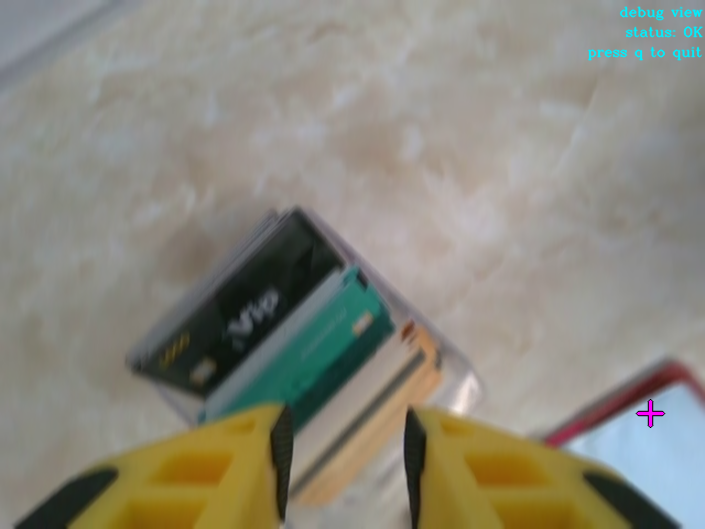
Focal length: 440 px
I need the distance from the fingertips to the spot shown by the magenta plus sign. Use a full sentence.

The spot shown by the magenta plus sign is located 7.2 in from the end effector's fingertips.

